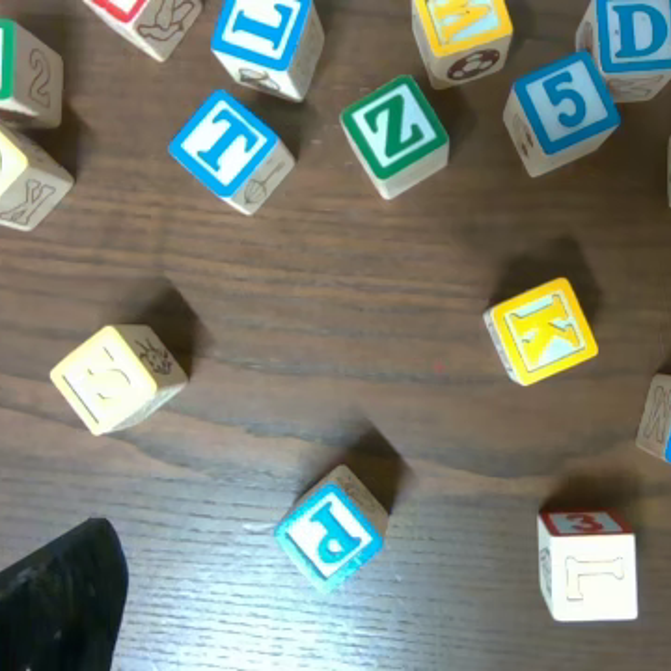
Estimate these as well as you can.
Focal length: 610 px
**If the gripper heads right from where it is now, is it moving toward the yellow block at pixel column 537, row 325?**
yes

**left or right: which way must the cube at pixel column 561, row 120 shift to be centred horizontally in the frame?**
left

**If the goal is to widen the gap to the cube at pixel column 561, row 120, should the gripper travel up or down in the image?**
down

